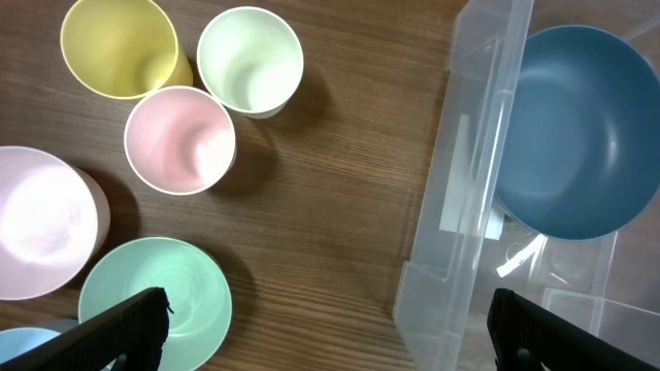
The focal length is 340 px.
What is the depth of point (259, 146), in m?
0.326
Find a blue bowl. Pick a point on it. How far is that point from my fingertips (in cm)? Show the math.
Where the fingertips would meet: pixel (326, 304), depth: about 9.5 cm
Blue bowl: pixel (579, 179), depth: about 36.1 cm
Forward = object depth - fingertip depth = 36.1 - 9.5 = 26.6 cm
Right of the fingertips: about 27.2 cm
Down from the fingertips: about -4.1 cm
Distance = sqrt(forward^2 + right^2 + down^2) = sqrt(26.6^2 + 27.2^2 + (-4.1)^2) = 38.3 cm
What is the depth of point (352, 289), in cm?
34.0
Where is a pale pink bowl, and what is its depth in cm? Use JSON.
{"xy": [179, 137], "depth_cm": 30.8}
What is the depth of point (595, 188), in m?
0.354
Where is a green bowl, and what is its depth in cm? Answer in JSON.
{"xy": [159, 262], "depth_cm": 31.3}
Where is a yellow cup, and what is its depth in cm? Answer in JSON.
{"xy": [122, 52], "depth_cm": 28.0}
